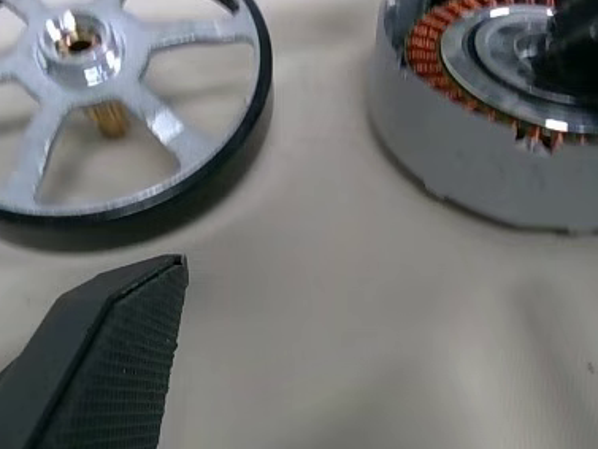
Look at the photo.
(1) Can you tell how far point (189, 42) is from the camera in mm? Roughly is fine. Answer in a sentence.
Solution: Point (189, 42) is at a depth of 144 mm.
(2) What is the distance between point (546, 0) and point (417, 19), measured point to point in mm? Roughly is fine. Answer in a sentence.
Solution: Point (417, 19) lies at a distance from point (546, 0) of about 41 mm.
(3) Report the depth value at point (551, 443). Give it in mm. Roughly is fine. Answer in a sentence.
Solution: Looking through the camera, point (551, 443) is about 109 mm away.
(4) Say which is nearer to the lens: point (0, 240) or point (546, 0). Answer in a sentence.
Solution: From the camera's viewpoint, the closer of point (0, 240) and point (546, 0) is point (0, 240).
(5) How far does the camera sit from point (451, 37) in mm? Roughly is fine. Answer in a sentence.
Solution: The distance between the lens and point (451, 37) is 159 mm.
(6) Tell me how far into the scene point (417, 19) sits, measured from the camera. Give it in mm. Roughly is fine. Answer in a sentence.
Solution: From the viewpoint of this photo, point (417, 19) is 168 mm away.
(7) Checking: how far is point (389, 129) from my camera right now in mm? Roughly is fine. Answer in a sentence.
Solution: From the look of it, point (389, 129) is 150 mm from the camera.
